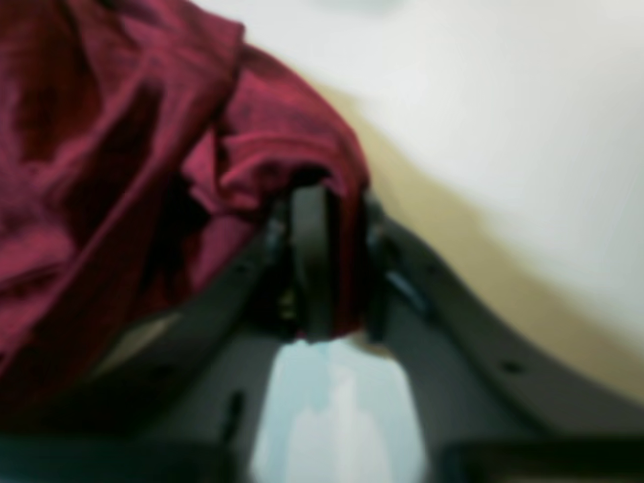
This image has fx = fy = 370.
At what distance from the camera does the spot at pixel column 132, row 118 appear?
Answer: Close to 0.134 m.
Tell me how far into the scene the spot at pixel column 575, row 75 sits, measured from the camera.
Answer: It's roughly 0.134 m from the lens.
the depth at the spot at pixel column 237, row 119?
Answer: 0.131 m, roughly.
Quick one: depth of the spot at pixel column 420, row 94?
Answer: Somewhere near 0.142 m.
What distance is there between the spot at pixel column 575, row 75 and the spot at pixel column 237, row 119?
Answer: approx 0.128 m
